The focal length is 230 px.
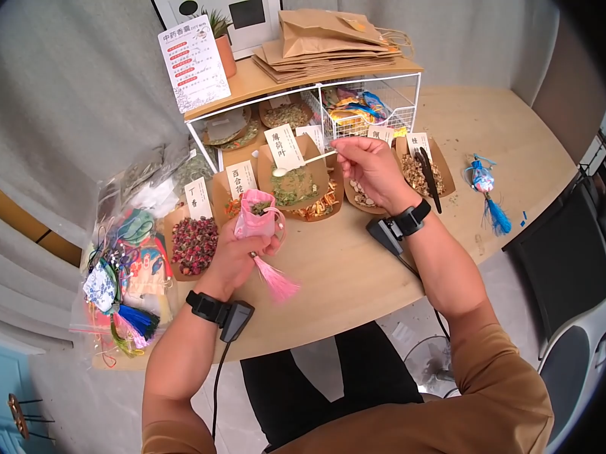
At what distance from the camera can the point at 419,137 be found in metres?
0.476

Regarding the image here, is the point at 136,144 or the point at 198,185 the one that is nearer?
the point at 198,185

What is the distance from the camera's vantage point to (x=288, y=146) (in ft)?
1.487

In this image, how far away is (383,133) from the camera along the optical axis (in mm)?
446

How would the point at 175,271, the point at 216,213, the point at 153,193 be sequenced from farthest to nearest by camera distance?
the point at 153,193 → the point at 216,213 → the point at 175,271

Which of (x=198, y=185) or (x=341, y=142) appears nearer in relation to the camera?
(x=341, y=142)

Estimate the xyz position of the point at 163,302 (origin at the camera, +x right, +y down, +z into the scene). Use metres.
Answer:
(-0.256, 0.142, 0.360)

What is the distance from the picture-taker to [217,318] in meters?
0.317

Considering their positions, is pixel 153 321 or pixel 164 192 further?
pixel 164 192

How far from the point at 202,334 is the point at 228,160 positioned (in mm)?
371

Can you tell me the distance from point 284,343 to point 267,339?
0.030m

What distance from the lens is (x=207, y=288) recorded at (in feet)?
1.031

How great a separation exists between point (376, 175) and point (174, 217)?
394mm

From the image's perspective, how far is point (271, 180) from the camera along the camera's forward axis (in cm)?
44.0

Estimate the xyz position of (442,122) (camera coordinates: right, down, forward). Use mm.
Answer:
(423, -305, 548)

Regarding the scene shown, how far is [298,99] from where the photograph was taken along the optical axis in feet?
1.859

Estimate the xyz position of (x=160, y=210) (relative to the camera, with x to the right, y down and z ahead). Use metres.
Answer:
(-0.326, -0.038, 0.460)

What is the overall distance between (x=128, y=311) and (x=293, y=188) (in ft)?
1.289

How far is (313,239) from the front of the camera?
0.413 metres

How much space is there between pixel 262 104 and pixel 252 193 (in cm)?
36.4

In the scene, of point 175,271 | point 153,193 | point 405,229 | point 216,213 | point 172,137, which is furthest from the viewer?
point 172,137

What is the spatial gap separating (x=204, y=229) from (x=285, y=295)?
19.4 centimetres

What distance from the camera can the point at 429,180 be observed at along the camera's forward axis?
1.366 feet
